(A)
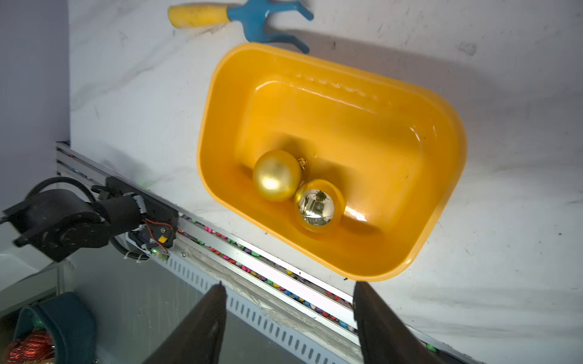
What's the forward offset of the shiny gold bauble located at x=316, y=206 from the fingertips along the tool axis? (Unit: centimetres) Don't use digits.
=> thirteen centimetres
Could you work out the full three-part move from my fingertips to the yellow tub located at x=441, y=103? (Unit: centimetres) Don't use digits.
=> right by twelve centimetres, up by seven centimetres, forward by ten centimetres
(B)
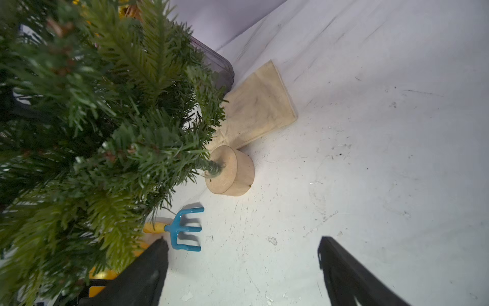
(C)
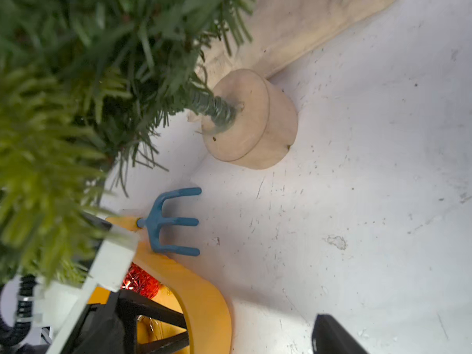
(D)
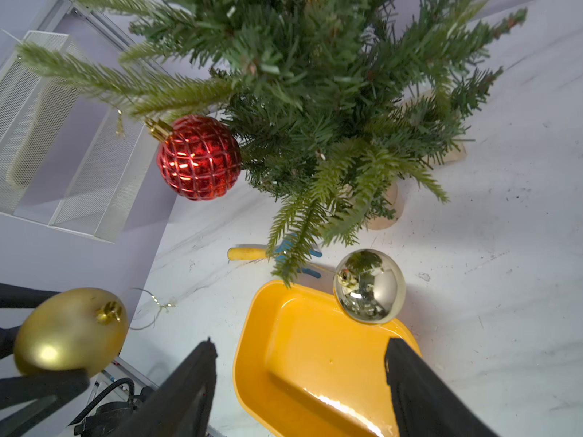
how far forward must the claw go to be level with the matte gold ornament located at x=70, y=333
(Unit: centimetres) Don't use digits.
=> five centimetres
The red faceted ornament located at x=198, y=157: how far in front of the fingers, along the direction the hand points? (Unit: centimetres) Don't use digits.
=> ten centimetres
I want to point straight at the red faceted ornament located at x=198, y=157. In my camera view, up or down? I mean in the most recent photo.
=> up
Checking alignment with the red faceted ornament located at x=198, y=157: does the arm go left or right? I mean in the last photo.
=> left
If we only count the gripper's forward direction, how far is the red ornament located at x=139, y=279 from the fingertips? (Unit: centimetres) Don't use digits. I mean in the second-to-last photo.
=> eighteen centimetres
